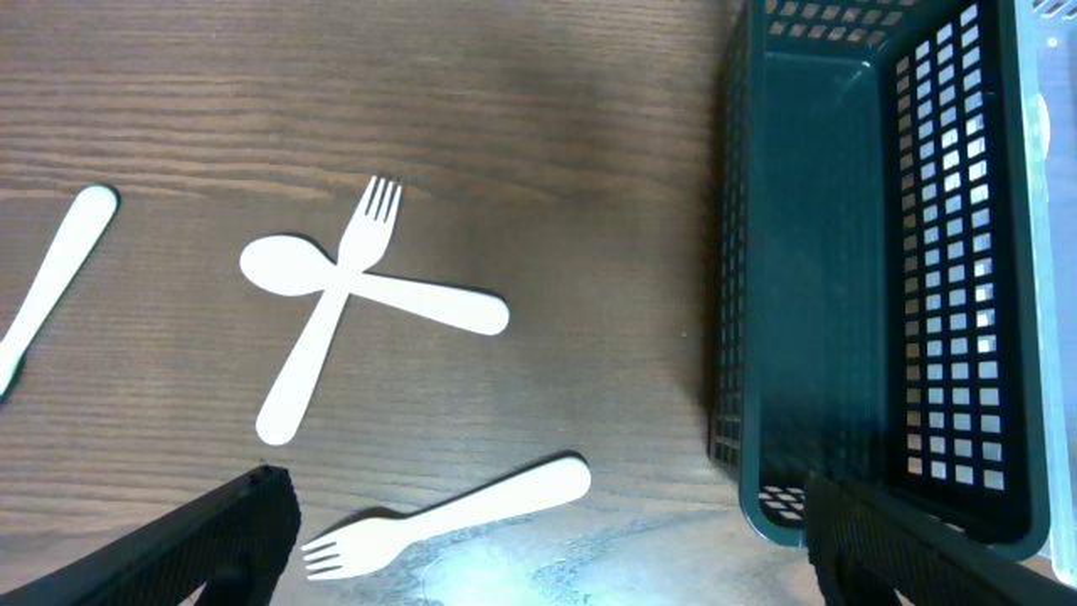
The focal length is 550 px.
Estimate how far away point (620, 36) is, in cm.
35.2
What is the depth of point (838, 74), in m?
0.349
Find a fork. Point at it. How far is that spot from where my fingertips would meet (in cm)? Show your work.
Where the fingertips would meet: at (536, 498), depth ≈ 9.5 cm
Fork: at (357, 549), depth ≈ 29.2 cm
Forward = object depth - fingertip depth = 29.2 - 9.5 = 19.7 cm
Right of the fingertips ≈ -9.8 cm
Down from the fingertips ≈ 9.8 cm
Total distance = sqrt(forward^2 + right^2 + down^2) = sqrt(19.7^2 + (-9.8)^2 + 9.8^2) = 24.1 cm
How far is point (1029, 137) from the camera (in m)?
0.248
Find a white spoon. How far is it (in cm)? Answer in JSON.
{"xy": [95, 204], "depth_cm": 31.9}
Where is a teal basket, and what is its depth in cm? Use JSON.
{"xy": [877, 352], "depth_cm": 31.9}
